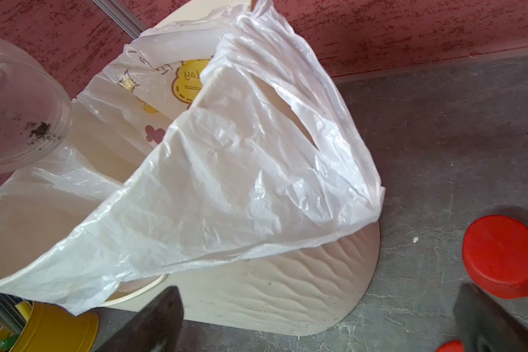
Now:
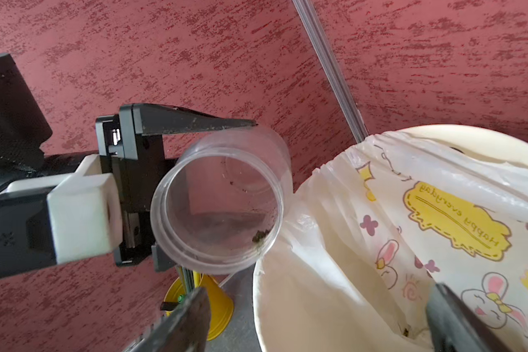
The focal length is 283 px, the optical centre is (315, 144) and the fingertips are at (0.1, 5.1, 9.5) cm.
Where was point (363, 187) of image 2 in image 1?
[136, 100]
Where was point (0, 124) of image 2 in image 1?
out of view
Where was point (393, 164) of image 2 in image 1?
[150, 63]
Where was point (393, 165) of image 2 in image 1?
[151, 64]
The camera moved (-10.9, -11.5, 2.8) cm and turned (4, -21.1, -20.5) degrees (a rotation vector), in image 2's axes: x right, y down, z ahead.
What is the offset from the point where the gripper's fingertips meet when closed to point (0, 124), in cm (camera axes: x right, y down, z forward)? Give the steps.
Match in image 1: out of view, so can't triangulate
Estimated depth ≈ 18.2 cm
Right of the camera ≈ -20.4 cm
Down from the camera ≈ -1.2 cm
Offset = (right, down, depth) - fingertips = (-20.4, -1.2, 18.2) - (0.1, 5.1, 9.5) = (-20.5, -6.3, 8.7) cm
Between the fingers? no
